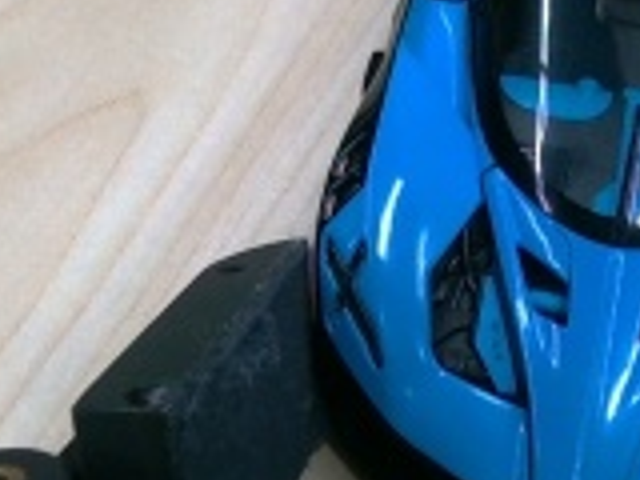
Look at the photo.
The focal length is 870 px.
For this image, determine the depth of pixel (482,330). (Unit: centimetres) Digits only. -> 8.2
Give the 3D distance separating pixel (418,394) and pixel (18,58). (Unit: centimetres) Digits only. -> 9.6
Give the 3D distance separating pixel (482,94) and pixel (338,162). (Unit: centimetres) Digits only. -> 1.6
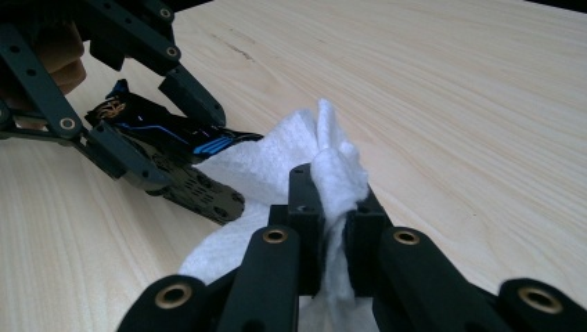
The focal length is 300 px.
For this image, determine the depth of pixel (407,259). (Unit: centimetres) Digits only. -> 6.1
Give the 3D distance separating pixel (497,192) and pixel (436,198). (Unit: centimetres) Digits only. -> 3.8
Give the 3D distance separating pixel (407,259) and pixel (417,172). (Unit: centimetres) Digits only. -> 15.4
